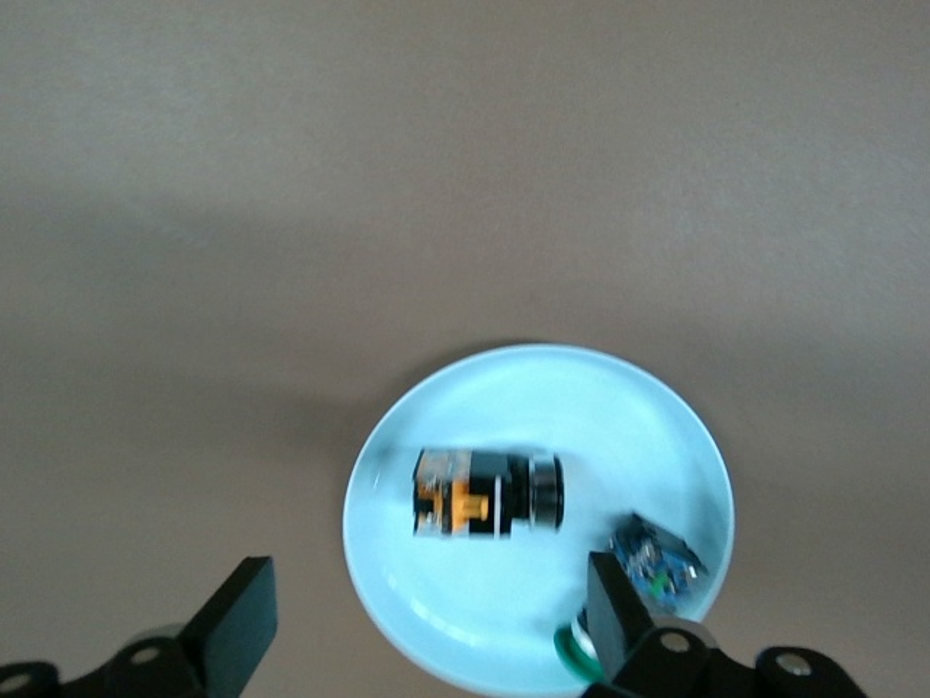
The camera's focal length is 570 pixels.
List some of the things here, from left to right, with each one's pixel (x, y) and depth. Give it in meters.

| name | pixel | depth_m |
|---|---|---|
| black and orange cylinder | [481, 493] | 0.244 |
| light blue plate | [483, 617] | 0.293 |

